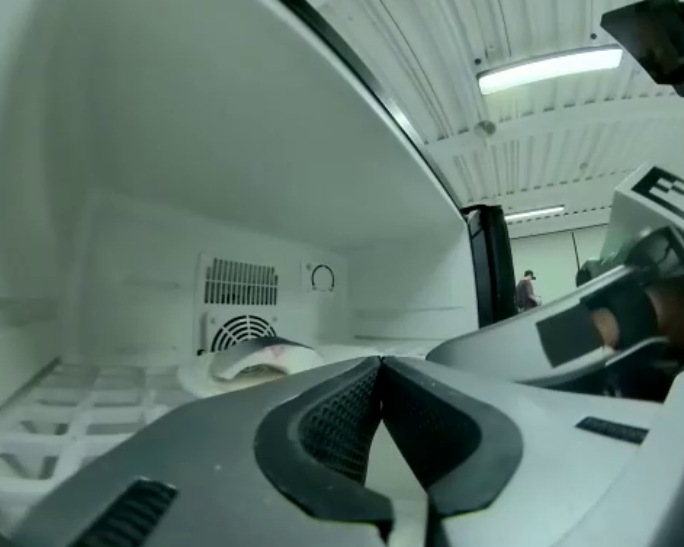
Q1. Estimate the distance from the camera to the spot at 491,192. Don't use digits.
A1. three hundred fifty-four centimetres

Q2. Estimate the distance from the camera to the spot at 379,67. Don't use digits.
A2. one hundred fifty centimetres

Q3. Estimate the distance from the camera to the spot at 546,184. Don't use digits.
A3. two hundred ninety-five centimetres

